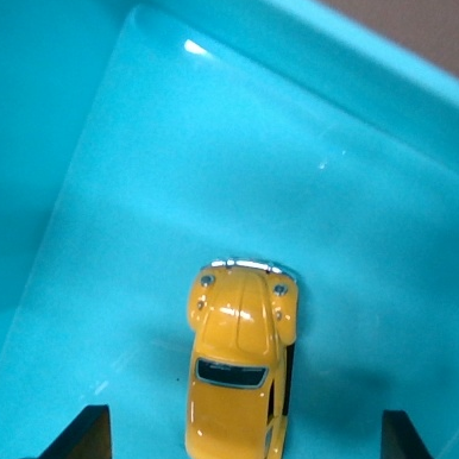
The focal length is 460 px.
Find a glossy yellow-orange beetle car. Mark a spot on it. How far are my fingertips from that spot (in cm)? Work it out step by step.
Where the fingertips would meet: at (247, 436), depth ≈ 16.4 cm
Glossy yellow-orange beetle car: at (237, 377), depth ≈ 19.1 cm
Ahead = object depth - fingertip depth = 19.1 - 16.4 = 2.7 cm
Right of the fingertips ≈ -0.6 cm
Down from the fingertips ≈ -1.4 cm
Total distance = √(ahead² + right² + down²) = √(2.7² + (-0.6)² + (-1.4)²) = 3.1 cm
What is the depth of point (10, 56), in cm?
15.0
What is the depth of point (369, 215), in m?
0.201
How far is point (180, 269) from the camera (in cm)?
22.1
